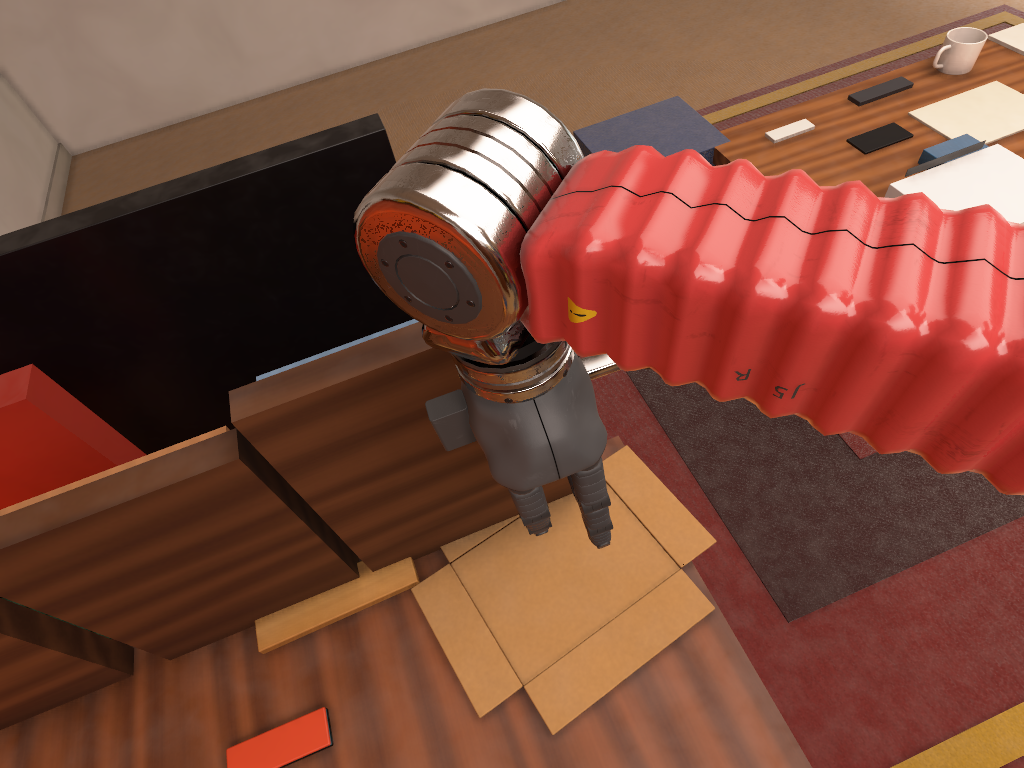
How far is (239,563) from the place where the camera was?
55.6cm

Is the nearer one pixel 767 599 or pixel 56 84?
pixel 767 599

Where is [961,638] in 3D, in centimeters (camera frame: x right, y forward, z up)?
(96.4, 128.3, -54.6)

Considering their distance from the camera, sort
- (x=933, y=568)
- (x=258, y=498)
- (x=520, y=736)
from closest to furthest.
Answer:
1. (x=258, y=498)
2. (x=520, y=736)
3. (x=933, y=568)

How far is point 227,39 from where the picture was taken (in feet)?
10.03

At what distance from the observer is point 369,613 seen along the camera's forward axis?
0.65 meters

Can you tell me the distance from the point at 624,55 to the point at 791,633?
278.3cm

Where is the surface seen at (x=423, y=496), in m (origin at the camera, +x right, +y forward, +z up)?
(-0.086, 0.584, -0.110)

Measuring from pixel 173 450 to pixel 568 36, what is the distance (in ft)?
11.16

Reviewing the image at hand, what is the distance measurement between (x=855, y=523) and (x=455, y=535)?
1.20 meters

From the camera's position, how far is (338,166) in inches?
33.79

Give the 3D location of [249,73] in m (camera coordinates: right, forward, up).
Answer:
(-1.404, 3.202, 1.661)

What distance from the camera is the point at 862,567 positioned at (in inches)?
54.77

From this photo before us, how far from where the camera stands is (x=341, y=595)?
2.146 feet

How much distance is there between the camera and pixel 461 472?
576 millimetres

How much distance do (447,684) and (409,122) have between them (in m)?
2.84

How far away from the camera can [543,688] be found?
1.894 feet

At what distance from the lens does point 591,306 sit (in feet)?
0.65

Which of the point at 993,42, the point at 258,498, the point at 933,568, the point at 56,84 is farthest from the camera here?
the point at 56,84

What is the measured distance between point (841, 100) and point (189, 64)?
3.05 m

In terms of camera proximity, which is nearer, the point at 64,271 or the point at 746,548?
the point at 64,271

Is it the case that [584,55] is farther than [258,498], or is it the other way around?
[584,55]

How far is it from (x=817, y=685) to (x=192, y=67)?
12.173 feet
